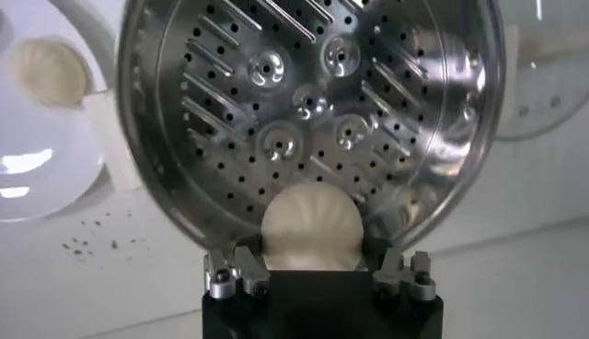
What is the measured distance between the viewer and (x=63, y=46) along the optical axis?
14.52 inches

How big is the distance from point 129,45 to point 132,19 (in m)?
0.02

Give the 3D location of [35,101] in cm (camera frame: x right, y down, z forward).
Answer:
(-33.3, -9.0, 38.3)

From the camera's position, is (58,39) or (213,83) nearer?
(213,83)

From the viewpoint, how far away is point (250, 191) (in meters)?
0.32

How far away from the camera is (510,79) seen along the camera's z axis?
0.903 feet

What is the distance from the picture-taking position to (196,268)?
1.641ft

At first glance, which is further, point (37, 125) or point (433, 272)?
point (433, 272)

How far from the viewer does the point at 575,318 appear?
0.39m

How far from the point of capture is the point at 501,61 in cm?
23.8

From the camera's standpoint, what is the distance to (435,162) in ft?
1.00

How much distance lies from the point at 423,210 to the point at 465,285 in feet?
0.90

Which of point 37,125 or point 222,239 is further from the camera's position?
point 37,125

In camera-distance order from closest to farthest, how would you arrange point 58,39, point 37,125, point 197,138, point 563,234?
point 197,138 < point 58,39 < point 37,125 < point 563,234

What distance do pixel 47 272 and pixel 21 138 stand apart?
0.21 metres

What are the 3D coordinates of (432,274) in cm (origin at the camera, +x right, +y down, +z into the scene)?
(22.4, 17.0, 50.8)

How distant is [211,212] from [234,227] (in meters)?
0.03

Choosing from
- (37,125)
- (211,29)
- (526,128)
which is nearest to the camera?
(211,29)

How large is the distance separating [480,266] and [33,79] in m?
0.70

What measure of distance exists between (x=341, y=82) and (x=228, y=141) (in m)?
0.12

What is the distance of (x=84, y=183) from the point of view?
415 mm

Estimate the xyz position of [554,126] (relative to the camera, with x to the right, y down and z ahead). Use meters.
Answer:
(0.433, -0.078, 0.510)

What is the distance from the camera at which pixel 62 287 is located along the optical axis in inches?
19.05
